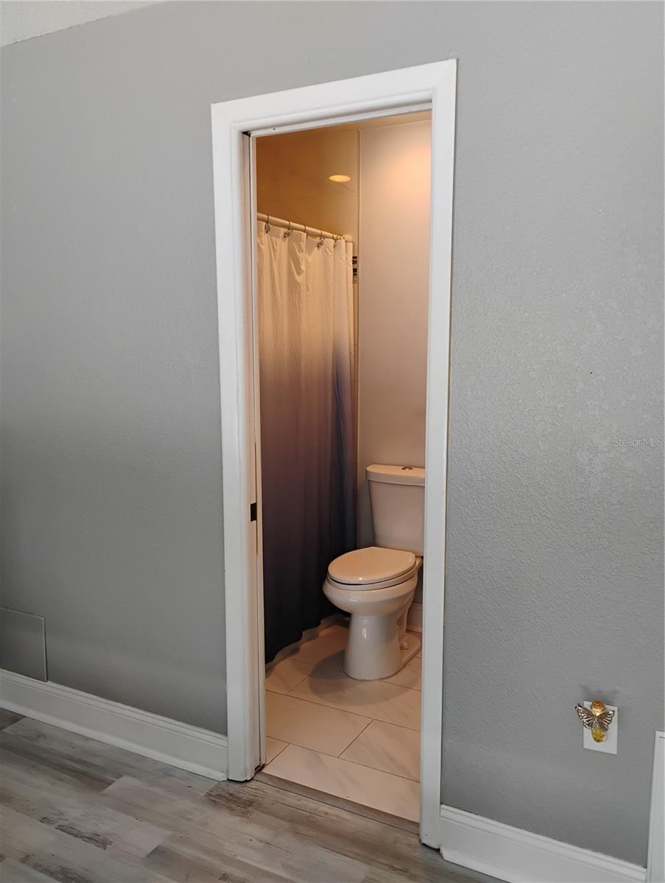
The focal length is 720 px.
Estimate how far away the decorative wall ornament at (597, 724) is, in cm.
176.5
